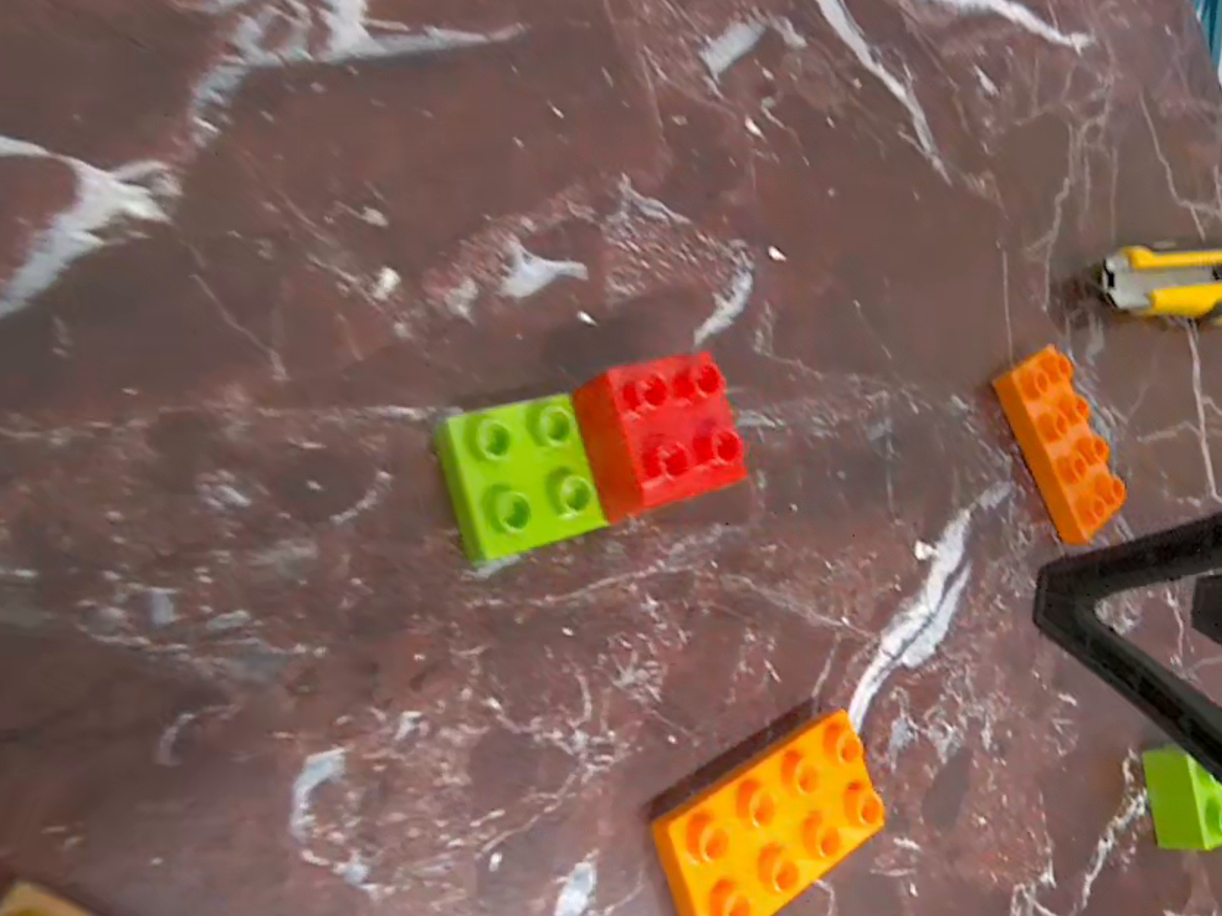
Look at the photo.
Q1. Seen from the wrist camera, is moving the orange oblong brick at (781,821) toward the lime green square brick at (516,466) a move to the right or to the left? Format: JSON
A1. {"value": "left"}

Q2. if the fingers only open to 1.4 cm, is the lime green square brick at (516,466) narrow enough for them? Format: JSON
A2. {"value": false}

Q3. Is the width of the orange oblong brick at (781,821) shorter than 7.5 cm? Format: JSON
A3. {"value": true}

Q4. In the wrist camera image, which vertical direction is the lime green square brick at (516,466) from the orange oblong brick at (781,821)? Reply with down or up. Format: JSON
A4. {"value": "up"}

